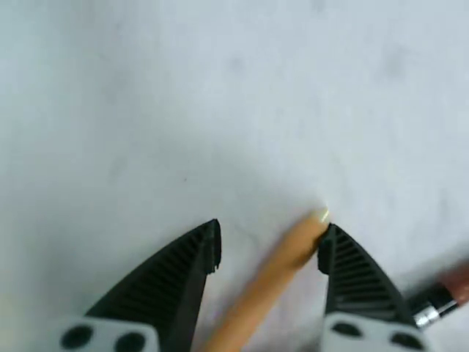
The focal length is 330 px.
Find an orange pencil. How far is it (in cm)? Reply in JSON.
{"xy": [271, 279], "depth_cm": 14.4}
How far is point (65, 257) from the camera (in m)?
0.163
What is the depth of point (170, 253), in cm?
11.1
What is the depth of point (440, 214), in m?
0.137
